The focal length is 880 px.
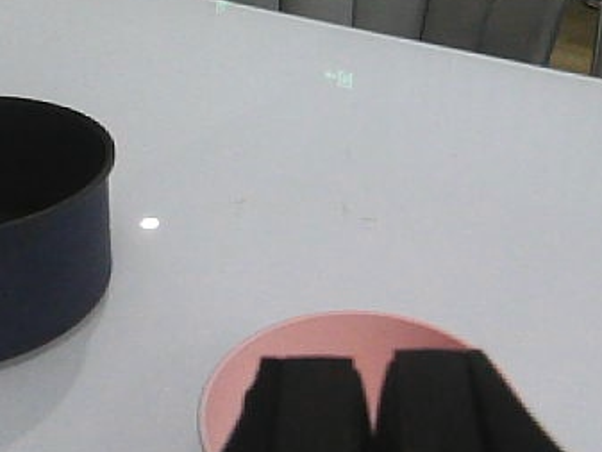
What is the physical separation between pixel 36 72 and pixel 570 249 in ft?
1.697

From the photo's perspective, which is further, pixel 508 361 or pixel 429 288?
pixel 429 288

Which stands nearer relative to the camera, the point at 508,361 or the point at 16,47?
the point at 508,361

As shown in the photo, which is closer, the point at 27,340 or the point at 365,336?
the point at 365,336

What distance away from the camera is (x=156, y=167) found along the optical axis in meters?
0.676

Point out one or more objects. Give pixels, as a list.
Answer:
- bowl [304, 347]

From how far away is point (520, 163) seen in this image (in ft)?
2.321

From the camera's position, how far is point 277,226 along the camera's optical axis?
60.7 cm

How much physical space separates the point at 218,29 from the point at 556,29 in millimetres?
552

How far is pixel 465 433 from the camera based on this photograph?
100 millimetres

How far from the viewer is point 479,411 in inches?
4.06

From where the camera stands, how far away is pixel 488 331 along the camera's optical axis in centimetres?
51.2

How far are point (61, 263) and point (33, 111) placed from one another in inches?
5.37

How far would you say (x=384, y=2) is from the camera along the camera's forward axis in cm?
145.7

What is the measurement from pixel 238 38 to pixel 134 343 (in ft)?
1.735

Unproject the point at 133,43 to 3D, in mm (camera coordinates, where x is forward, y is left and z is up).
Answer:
(913, 173, 188)

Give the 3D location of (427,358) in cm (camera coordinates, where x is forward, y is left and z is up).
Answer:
(11.4, -1.6, -1.7)

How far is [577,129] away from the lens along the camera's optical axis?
773 millimetres
